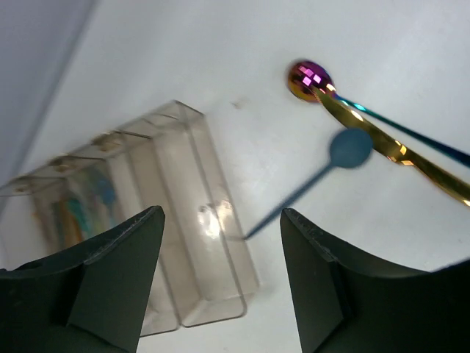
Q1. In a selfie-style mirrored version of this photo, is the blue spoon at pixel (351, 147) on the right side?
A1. No.

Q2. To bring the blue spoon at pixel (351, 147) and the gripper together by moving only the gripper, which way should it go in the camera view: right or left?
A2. Right.

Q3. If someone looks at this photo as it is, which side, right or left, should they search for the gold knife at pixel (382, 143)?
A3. Right.

